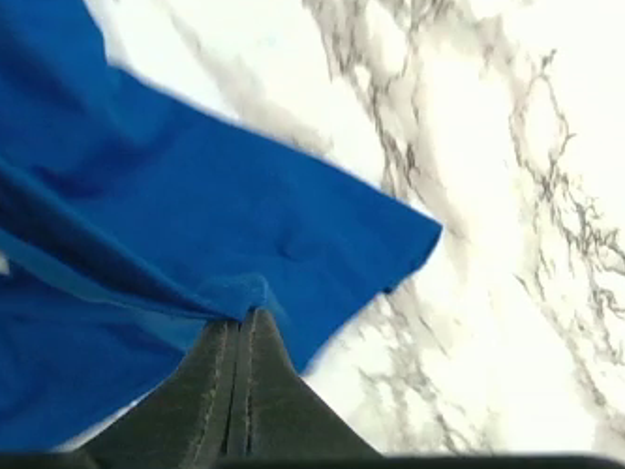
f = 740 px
The z-distance from the camera to the point at (211, 10) is 37.9 cm.
The distance between the lens and the point at (293, 438) is 8.4 cm.
Measured in 3D, the distance from the point at (211, 10) to the point at (599, 203) is 26.3 cm.
The segment joining the point at (96, 321) and the point at (293, 438) has a length of 27.7 cm.
Straight-line distance, the point at (419, 349) to the point at (577, 231): 12.9 cm.
In camera coordinates, the point at (599, 203) has a depth of 46.3 cm.
Seen from the camera, of the point at (614, 252) and the point at (96, 321) the further one is the point at (614, 252).
Relative to the camera, the point at (577, 231) sits at a depth of 45.5 cm.
